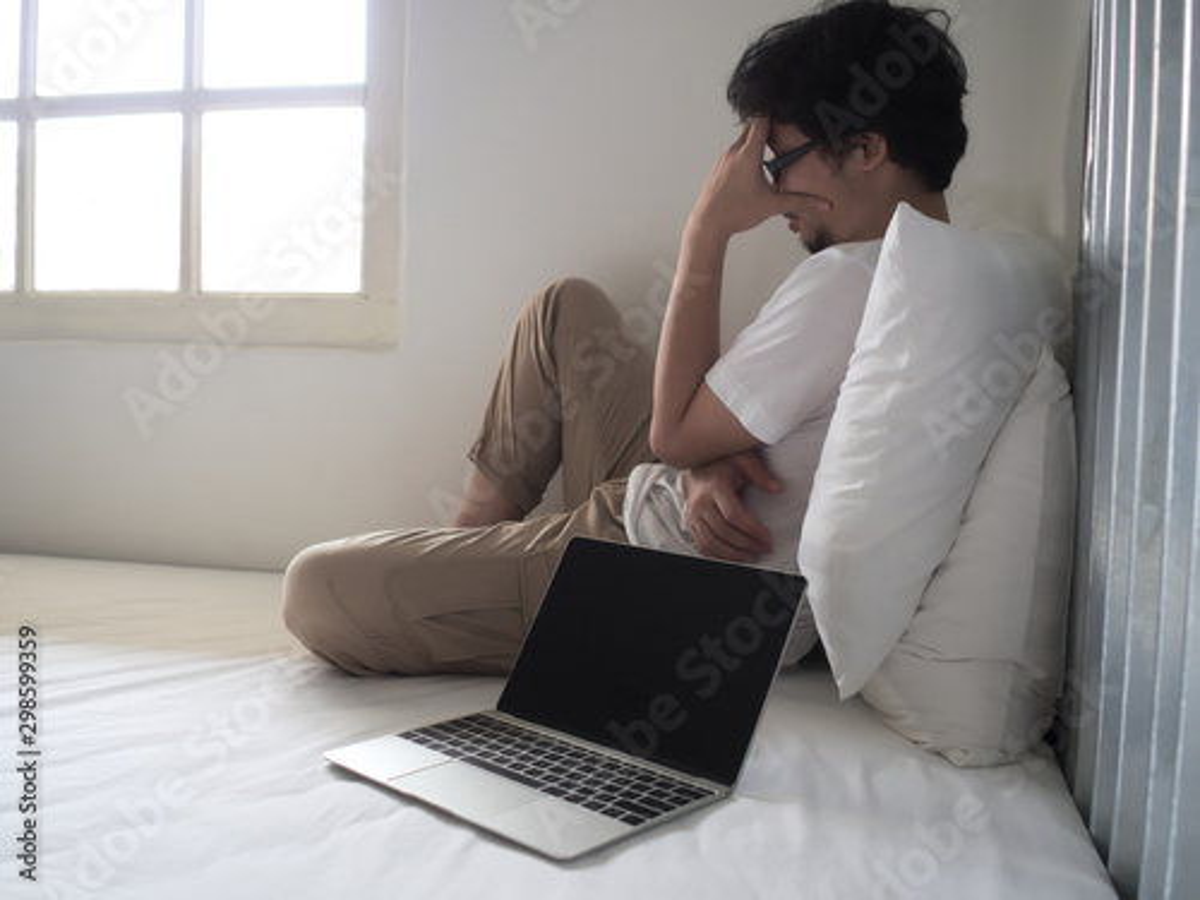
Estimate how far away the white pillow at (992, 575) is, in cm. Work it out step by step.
Edge pixels: (1069, 386), (890, 728)
Real size ≈ 35.1 cm
Size in pixels = √((1069 - 890)² + (728 - 386)²) = 386 px
Focal length ≈ 1020 px
Depth = focal length × real size / size in pixels = 1020 × 35.1 / 386 = 92.8 cm
